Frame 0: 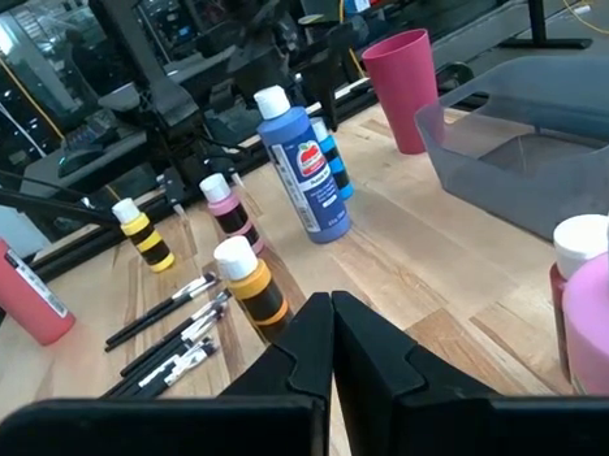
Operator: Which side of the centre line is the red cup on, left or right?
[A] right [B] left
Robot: A
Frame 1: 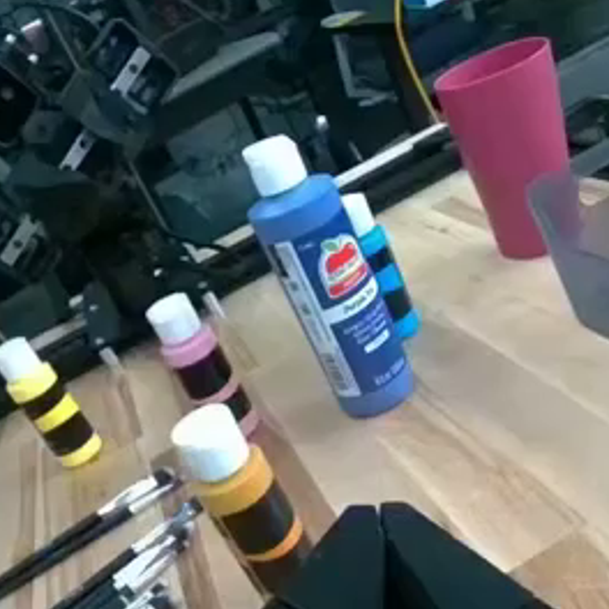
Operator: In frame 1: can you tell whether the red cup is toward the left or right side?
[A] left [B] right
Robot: B
